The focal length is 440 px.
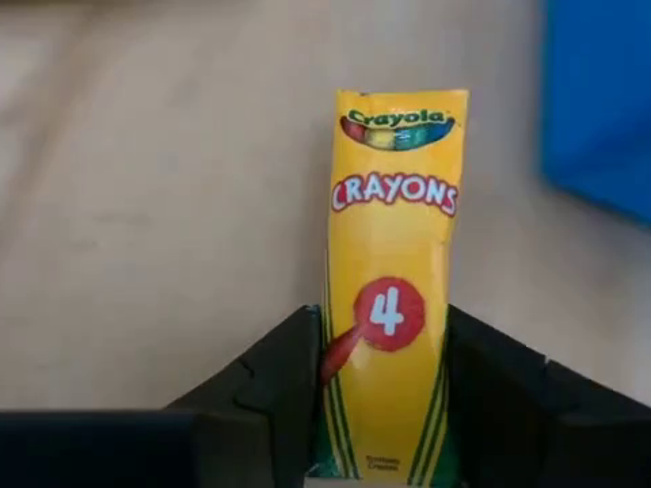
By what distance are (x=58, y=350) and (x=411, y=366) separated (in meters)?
0.08

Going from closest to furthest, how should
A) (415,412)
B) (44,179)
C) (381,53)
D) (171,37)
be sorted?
(415,412) < (44,179) < (171,37) < (381,53)

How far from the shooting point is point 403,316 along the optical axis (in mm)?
88

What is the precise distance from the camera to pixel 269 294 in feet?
0.39

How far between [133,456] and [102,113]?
0.11 m

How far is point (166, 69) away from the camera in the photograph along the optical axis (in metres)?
0.13

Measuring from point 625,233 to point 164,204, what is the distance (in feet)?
0.54

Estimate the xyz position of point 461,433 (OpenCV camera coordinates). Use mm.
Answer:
(27, 38, 86)

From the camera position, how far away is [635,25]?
0.399 feet

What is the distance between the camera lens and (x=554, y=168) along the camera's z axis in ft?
0.48

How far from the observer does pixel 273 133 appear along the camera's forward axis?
13.1 centimetres

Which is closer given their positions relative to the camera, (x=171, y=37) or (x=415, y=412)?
(x=415, y=412)

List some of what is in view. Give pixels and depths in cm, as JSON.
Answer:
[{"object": "crayon pack", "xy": [392, 271], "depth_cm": 9.0}]

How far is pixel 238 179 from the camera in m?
0.12

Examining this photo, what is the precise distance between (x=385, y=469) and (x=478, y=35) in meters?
0.16

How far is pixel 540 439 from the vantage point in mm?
59

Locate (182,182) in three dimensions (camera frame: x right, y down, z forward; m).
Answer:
(-0.039, -0.017, 0.119)

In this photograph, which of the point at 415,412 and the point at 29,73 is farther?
the point at 29,73
